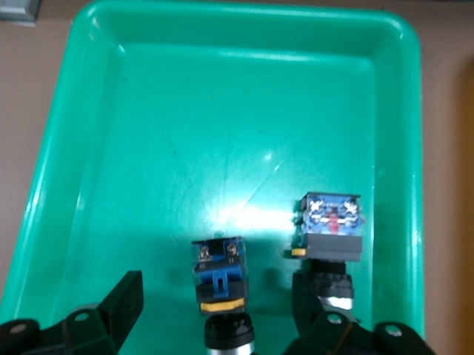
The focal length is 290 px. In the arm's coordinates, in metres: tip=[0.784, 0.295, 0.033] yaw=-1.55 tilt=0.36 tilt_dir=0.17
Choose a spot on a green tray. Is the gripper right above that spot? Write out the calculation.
Green tray: at (200, 115)
Going straight down, the gripper lands at: (220, 282)
Error right in the picture ~ -0.018 m
Error up in the picture ~ 0.117 m
Picture right, in the arm's axes = (cos(yaw), sin(yaw)) = (cos(-1.55), sin(-1.55)) = (0.021, -1.000)
Picture up, in the arm's axes = (-sin(yaw), cos(yaw)) = (1.000, 0.021)
Move = error right * picture right + error up * picture up = -0.018 * (0.021, -1.000) + 0.117 * (1.000, 0.021) = (0.117, 0.020) m
New position = tip + move = (0.784, 0.295) + (0.117, 0.020) = (0.901, 0.315) m
Length of the move = sqrt(0.117**2 + 0.020**2) = 0.119 m
Lined up (within 0.02 m)? 0.119 >= 0.02, so no
